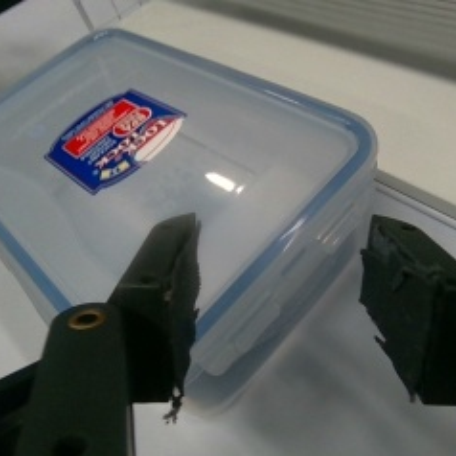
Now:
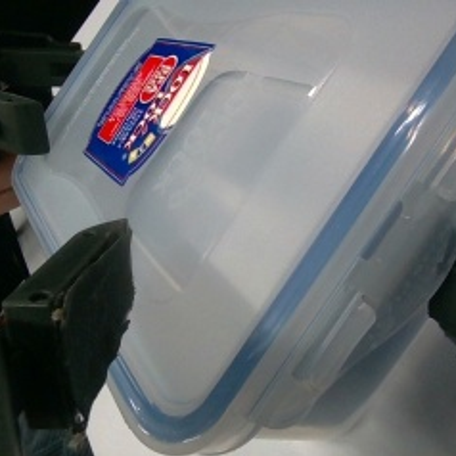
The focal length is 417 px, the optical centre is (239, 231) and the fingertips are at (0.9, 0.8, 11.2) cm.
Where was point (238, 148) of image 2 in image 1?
[204, 192]
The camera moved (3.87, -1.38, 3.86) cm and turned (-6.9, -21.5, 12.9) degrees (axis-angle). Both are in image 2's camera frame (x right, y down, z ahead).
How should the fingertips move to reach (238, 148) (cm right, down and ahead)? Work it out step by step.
In image 1: (204, 192)
Lens distortion: small
Without the rotation = (204, 192) rotated by (6.9, 21.5, -12.9) degrees = (349, 129)
Shift in x = 349 - 238 = 111 px
Pixels from centre = 349 - 239 = 110 px
Depth = (focal length · move right - pixels from centre · move ahead) / shift = (417 · 3.87 - 110 · 3.86) / 111 = (1613.79 - 424.6) / 111 = 1189.19 / 111 = 10.7 cm
Right of the camera = (x - centre x) · depth / focal length = (238 - 239) · 10.7 / 417 = 0.0 cm
Down from the camera = (y - centre y) · depth / focal length = (148 - 231) · 10.7 / 417 = -2.1 cm
Offset = (right, down, depth) - fingertips = (0.0, -2.1, 10.7) - (0.9, 0.8, 11.2) = (-0.9, -2.9, -0.5) cm
Would the fingertips close on that exact spot? no
